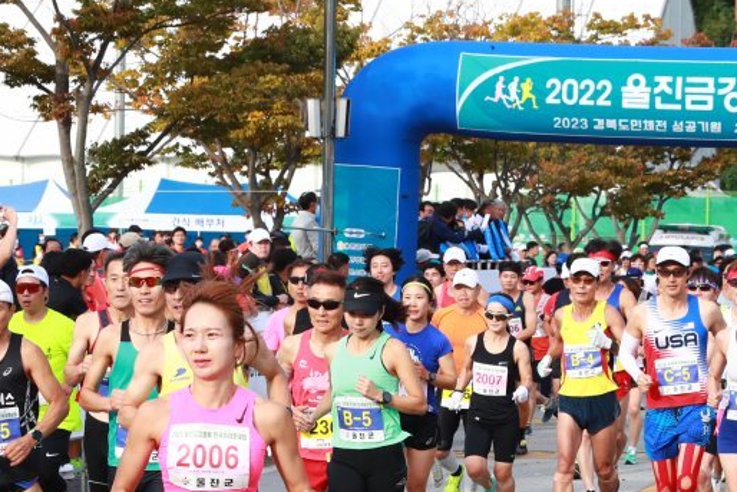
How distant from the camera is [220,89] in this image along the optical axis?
30.0 metres

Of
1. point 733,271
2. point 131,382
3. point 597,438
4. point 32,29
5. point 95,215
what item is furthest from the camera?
point 32,29

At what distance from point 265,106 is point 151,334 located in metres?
21.8

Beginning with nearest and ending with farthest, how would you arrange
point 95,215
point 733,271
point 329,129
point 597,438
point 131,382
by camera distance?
point 131,382
point 597,438
point 733,271
point 329,129
point 95,215

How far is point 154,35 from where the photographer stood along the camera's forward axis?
30.9 meters

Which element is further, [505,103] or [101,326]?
[505,103]

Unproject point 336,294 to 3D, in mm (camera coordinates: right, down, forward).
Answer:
(-156, 236, 9460)

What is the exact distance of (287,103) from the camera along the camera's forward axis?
31286 mm

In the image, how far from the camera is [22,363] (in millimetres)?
8711

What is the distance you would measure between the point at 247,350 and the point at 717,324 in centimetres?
537

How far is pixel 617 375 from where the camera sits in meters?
12.8

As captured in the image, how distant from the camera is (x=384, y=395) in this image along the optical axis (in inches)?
369

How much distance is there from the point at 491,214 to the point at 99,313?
16.4 m

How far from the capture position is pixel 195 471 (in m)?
5.78

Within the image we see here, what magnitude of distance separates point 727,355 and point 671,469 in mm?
888

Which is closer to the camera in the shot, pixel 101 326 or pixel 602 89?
pixel 101 326

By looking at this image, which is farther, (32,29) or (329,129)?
(32,29)

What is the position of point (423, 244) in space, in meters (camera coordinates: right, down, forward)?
(0.70, -0.02, 24.78)

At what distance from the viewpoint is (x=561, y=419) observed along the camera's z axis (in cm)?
1262

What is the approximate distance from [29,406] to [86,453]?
1.30 meters

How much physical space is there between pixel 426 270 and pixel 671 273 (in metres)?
8.39

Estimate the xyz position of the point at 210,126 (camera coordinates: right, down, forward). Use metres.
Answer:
(-2.49, -1.87, 30.69)

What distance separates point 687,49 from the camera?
969 inches
